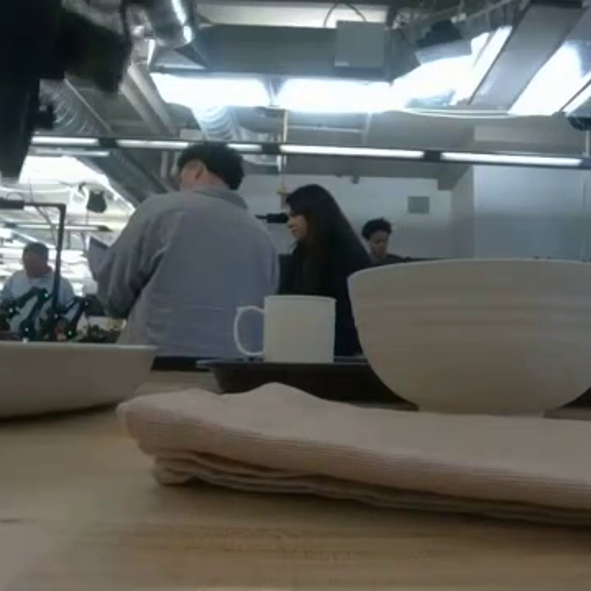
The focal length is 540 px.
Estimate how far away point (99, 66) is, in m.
0.424
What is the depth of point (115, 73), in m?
0.422
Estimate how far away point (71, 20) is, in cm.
40.6
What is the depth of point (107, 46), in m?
0.416
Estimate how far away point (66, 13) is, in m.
0.408
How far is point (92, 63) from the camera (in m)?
0.422
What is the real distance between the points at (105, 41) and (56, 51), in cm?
4.7
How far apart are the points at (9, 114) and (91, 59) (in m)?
0.084
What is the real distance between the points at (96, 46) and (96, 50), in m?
0.003
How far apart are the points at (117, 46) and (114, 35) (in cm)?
0.9
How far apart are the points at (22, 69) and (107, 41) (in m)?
0.074
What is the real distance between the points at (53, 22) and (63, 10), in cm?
7.9
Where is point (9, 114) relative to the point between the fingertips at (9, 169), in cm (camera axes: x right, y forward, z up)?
1.4, -2.3, 3.3
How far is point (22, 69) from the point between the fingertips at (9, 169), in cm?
7.1
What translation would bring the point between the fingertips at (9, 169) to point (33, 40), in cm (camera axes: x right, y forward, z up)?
3.4, -2.9, 8.1
